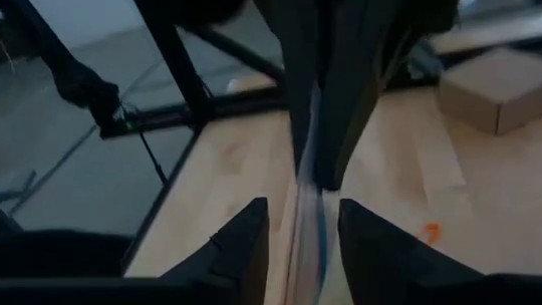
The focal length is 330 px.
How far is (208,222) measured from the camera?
44.8 cm

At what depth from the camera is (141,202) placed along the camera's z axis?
1.746 metres

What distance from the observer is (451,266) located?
6.1cm

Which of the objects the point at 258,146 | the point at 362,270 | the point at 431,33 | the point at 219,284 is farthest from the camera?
the point at 258,146

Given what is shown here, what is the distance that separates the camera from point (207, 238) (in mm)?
426

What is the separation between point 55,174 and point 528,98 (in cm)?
271.1

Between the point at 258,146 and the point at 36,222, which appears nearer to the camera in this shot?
the point at 258,146

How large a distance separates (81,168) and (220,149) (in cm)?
211.3

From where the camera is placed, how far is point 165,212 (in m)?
0.494

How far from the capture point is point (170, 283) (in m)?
0.035

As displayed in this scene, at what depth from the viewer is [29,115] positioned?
3.634m

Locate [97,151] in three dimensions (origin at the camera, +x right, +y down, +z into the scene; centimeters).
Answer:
(-129.5, -0.3, 240.5)

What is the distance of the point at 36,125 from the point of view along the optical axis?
3.293 meters

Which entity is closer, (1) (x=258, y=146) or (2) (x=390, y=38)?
(2) (x=390, y=38)

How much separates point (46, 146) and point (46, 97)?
1.562m

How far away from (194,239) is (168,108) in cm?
39.5

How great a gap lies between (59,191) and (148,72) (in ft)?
6.021

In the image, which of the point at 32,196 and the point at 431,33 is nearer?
the point at 431,33

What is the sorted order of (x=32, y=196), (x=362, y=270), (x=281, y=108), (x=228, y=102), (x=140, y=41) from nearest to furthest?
(x=362, y=270)
(x=281, y=108)
(x=228, y=102)
(x=32, y=196)
(x=140, y=41)

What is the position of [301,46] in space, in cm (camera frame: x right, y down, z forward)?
(0.9, -3.1, 9.4)

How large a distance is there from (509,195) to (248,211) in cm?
36.2

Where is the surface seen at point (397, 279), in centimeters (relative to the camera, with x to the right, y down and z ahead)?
(2.4, 2.4, 6.1)

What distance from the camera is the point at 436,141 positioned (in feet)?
1.434
